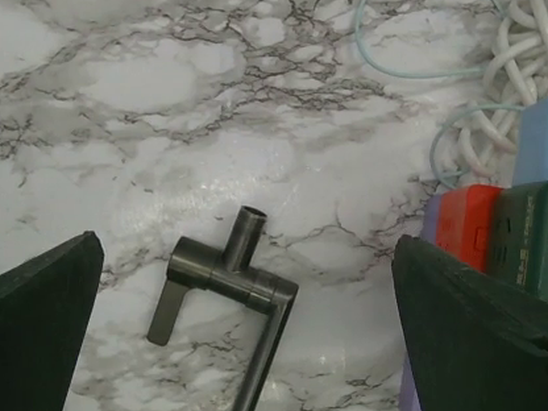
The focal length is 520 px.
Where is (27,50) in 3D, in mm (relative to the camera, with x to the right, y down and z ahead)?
(-181, -114, 371)

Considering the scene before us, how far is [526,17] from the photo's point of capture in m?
0.33

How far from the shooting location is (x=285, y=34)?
371mm

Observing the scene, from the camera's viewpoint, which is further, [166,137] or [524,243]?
[166,137]

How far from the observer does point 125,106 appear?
37.0cm

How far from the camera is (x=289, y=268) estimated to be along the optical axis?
1.203ft

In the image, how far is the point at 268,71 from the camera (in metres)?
0.37

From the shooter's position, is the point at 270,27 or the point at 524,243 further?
the point at 270,27

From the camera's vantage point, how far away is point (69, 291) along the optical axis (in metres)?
0.13

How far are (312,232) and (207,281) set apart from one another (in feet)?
0.27

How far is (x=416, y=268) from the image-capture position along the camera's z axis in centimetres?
12.7

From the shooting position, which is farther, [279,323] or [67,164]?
[67,164]

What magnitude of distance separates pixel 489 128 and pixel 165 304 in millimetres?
253

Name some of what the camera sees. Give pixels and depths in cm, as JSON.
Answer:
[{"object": "table", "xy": [111, 20], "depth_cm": 37.1}, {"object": "T-handle", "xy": [239, 286], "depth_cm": 34.0}]

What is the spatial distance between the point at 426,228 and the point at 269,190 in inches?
4.40

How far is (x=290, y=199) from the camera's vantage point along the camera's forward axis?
36.8 centimetres

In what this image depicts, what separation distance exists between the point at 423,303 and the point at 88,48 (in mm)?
331

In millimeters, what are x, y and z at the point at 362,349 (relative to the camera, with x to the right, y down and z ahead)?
(62, 101, 365)
